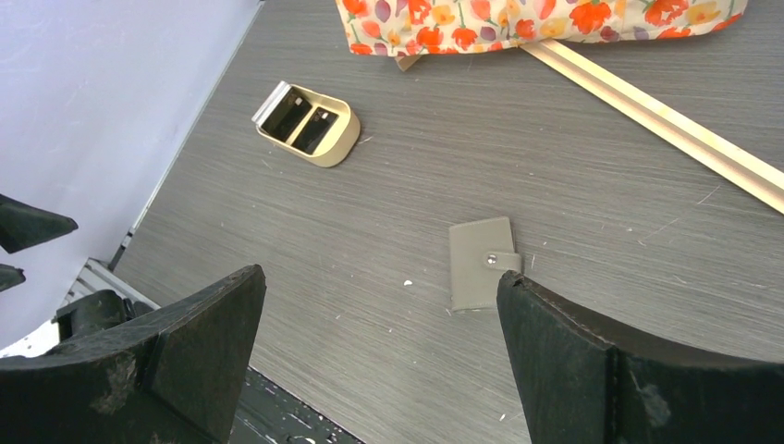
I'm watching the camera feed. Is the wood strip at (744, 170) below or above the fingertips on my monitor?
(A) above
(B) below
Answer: A
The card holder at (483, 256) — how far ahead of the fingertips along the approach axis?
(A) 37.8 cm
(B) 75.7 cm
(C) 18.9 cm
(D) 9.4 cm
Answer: C
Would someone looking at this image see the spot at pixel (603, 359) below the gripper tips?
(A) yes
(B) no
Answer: A
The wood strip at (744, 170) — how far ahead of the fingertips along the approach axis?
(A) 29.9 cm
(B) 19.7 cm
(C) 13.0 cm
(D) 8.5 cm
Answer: B
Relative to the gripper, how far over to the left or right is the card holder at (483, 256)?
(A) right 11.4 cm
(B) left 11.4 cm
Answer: A
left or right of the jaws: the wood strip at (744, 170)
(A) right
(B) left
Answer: A
